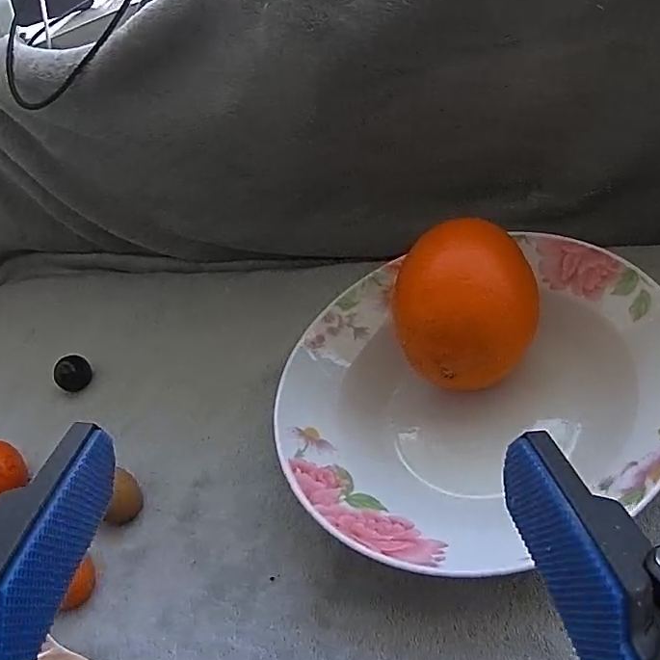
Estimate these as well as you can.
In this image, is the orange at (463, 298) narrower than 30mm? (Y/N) N.
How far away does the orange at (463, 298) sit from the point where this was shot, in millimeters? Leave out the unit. 230
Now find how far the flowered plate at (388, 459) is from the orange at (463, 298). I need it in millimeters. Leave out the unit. 75
